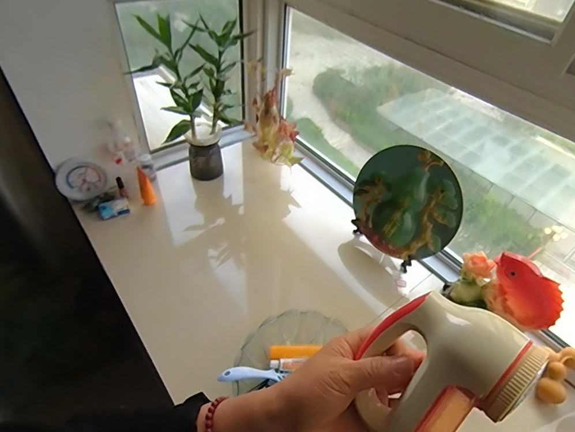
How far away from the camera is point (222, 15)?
114.5 cm

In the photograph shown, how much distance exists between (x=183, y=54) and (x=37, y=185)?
0.705m

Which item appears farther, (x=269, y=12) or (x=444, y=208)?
(x=269, y=12)

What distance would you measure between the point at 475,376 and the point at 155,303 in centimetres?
98.6

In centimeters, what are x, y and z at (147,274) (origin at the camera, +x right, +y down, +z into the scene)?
(-40.4, 17.0, 104.4)

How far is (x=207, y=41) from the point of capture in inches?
37.79

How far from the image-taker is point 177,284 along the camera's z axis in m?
1.059

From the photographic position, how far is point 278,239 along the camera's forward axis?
1.545 meters

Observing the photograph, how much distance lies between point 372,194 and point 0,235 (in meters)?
1.115

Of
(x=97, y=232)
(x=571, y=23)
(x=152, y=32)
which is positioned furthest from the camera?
(x=97, y=232)

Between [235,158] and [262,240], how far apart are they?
39.1 cm

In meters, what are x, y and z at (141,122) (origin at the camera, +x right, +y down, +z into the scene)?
(-0.433, -0.279, 1.065)

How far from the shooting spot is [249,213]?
4.665ft

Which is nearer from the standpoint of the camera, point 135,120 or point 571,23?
point 571,23

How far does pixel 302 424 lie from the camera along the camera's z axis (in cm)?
27.3

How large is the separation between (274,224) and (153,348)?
0.665 m

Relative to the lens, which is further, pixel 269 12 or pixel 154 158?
pixel 154 158

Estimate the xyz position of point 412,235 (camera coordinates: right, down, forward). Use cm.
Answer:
(31.6, 5.0, 88.1)

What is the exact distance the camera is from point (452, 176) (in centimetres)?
79.6

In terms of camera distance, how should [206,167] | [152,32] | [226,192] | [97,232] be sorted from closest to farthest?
[152,32] → [97,232] → [206,167] → [226,192]

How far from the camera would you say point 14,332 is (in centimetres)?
87.4

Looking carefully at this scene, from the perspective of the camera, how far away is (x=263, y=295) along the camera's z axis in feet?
5.417

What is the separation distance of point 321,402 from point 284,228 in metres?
1.260
